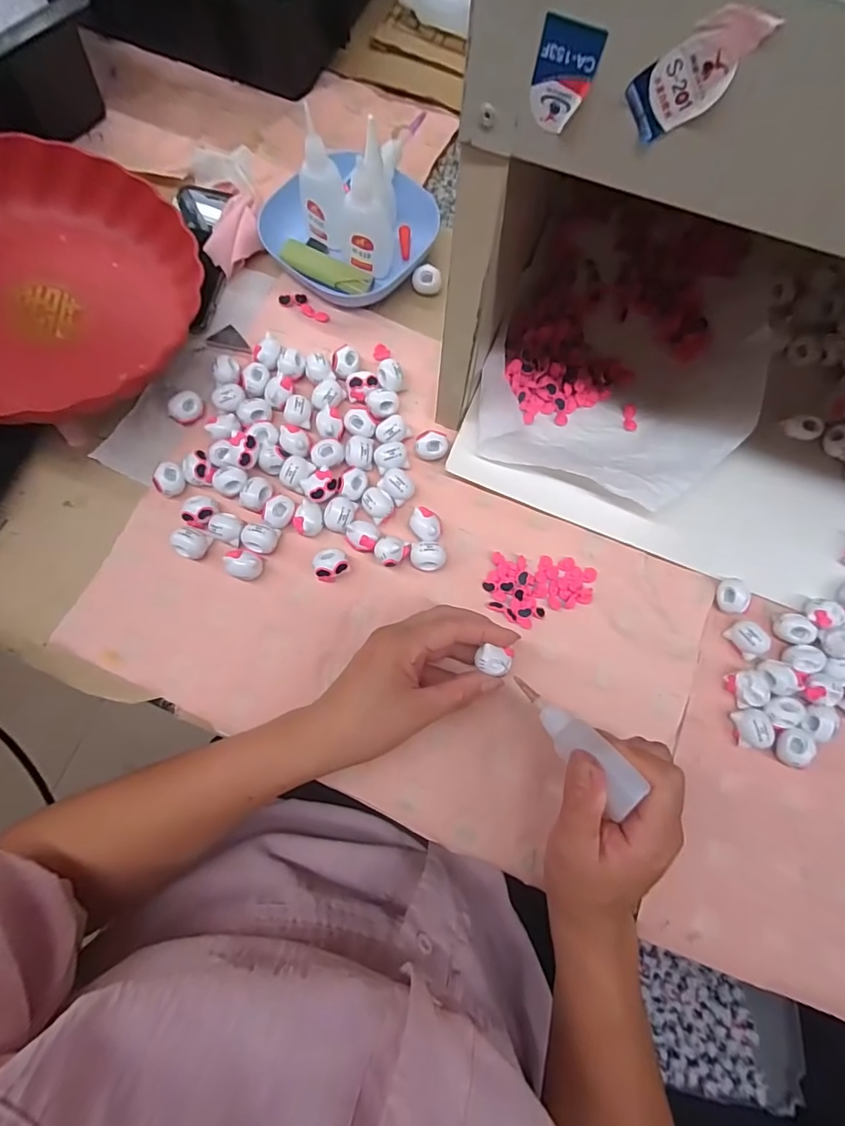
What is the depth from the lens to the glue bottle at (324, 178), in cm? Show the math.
Edge pixels: (305, 101), (338, 253)
True span across the line of sight ~ 12.7 cm
Span in the image = sqrt((338 - 305)**2 + (253 - 101)**2) = 156 px
Focal length ~ 480 px
Distance = focal length * true span / span in the image = 480 * 12.7 / 156 = 39.1 cm
